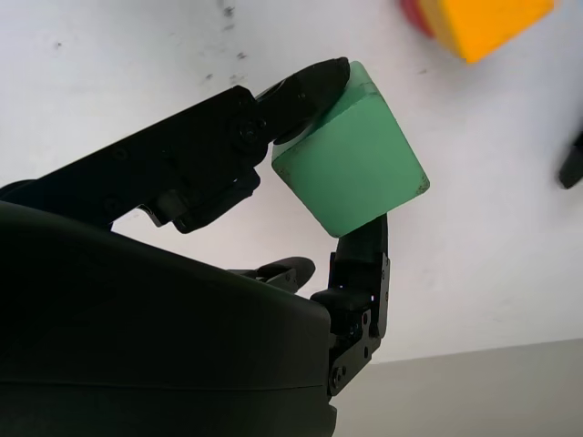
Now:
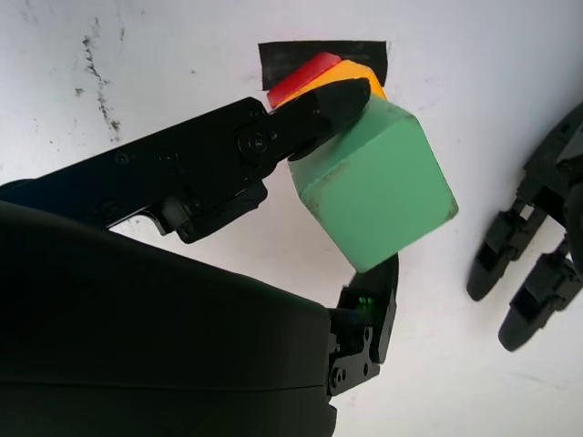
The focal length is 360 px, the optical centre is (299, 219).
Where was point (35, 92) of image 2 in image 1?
out of view
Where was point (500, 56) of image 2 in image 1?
out of view
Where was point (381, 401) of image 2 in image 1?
[454, 284]
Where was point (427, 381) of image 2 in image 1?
[500, 266]
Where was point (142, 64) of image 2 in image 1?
out of view
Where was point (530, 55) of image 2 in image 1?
out of view
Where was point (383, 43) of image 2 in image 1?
out of view
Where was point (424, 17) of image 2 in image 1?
out of view
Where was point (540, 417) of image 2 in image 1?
out of view
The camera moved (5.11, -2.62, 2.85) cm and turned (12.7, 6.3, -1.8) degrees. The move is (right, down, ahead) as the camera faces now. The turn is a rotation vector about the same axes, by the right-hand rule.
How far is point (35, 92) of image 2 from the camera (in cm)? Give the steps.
Same point in image 1: out of view, so can't triangulate
Estimated depth ~ 22.7 cm
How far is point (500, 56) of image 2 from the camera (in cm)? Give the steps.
Same point in image 1: out of view, so can't triangulate
Estimated depth ~ 25.4 cm
